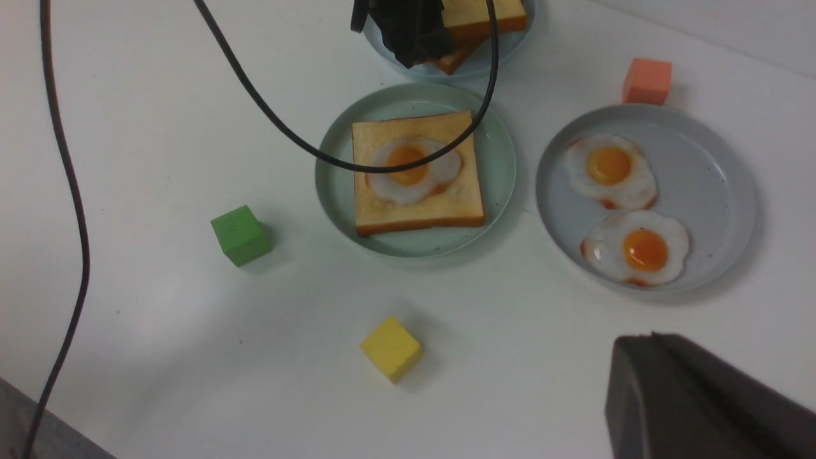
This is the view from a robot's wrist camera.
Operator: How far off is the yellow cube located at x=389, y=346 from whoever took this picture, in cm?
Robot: 45.0
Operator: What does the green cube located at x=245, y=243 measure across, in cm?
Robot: 3.7
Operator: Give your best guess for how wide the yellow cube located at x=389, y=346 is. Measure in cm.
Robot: 4.1
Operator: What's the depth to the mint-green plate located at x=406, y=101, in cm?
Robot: 57.6
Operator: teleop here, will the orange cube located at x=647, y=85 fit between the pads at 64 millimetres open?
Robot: yes
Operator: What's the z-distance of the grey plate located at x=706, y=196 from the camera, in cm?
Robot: 52.3
